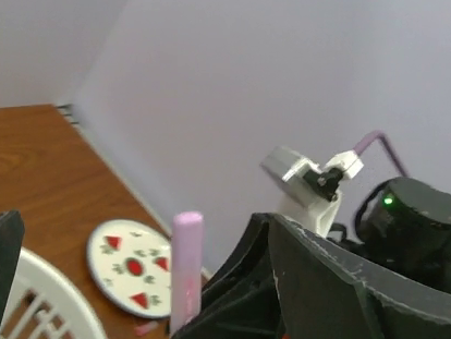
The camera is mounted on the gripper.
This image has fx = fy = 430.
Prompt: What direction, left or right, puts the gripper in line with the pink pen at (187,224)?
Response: right

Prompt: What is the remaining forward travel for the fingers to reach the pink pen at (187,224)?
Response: approximately 0.076 m

